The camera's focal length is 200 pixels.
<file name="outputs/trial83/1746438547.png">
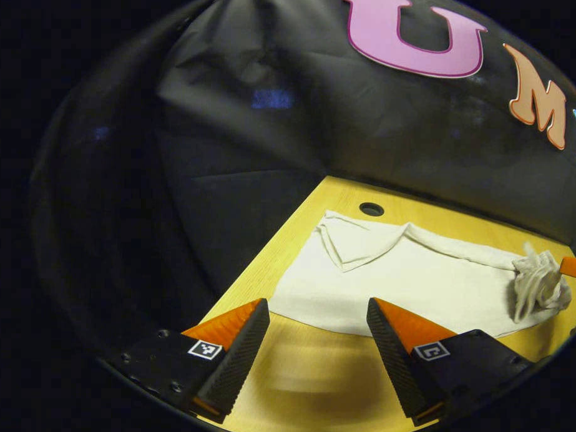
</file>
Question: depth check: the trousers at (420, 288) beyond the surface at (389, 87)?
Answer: no

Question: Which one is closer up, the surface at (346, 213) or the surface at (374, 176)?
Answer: the surface at (346, 213)

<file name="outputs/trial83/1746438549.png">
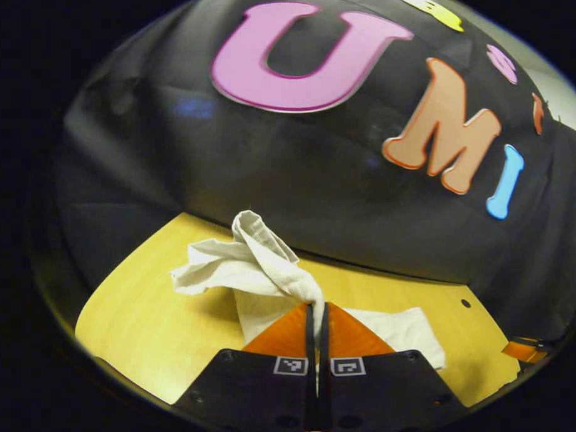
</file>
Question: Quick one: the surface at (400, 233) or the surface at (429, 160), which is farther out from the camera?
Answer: the surface at (400, 233)

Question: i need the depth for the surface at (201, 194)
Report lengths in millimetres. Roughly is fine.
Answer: about 449 millimetres

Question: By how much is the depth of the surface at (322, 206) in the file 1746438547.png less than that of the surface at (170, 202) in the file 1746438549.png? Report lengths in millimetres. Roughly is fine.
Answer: 64 millimetres

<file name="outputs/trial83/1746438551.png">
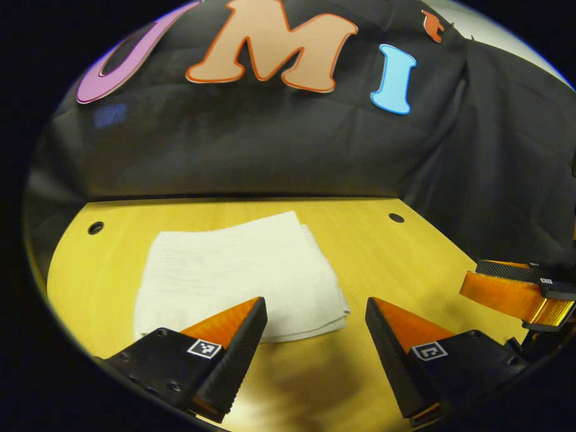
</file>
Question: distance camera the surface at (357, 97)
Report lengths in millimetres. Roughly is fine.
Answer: about 162 millimetres

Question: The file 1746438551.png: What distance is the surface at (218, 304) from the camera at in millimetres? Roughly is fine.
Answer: about 128 millimetres

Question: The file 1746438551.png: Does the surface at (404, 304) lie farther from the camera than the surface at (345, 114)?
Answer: no

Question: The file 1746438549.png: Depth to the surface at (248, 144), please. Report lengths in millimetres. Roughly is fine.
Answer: about 352 millimetres

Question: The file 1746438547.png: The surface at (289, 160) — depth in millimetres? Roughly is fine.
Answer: about 500 millimetres

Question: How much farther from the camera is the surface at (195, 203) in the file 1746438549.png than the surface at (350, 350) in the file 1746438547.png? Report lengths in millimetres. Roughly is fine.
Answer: 307 millimetres

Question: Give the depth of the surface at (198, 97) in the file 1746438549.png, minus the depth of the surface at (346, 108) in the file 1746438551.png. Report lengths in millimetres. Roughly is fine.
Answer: 124 millimetres

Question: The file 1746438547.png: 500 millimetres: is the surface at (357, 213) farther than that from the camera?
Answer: no

